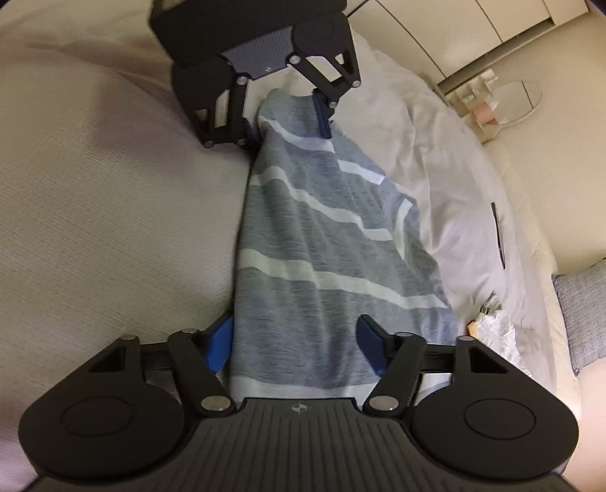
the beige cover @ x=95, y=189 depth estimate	4 in.
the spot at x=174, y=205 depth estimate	5 in.
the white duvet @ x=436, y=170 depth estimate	19 in.
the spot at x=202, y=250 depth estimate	5 in.
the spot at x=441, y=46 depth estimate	50 in.
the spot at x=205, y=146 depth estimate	6 in.
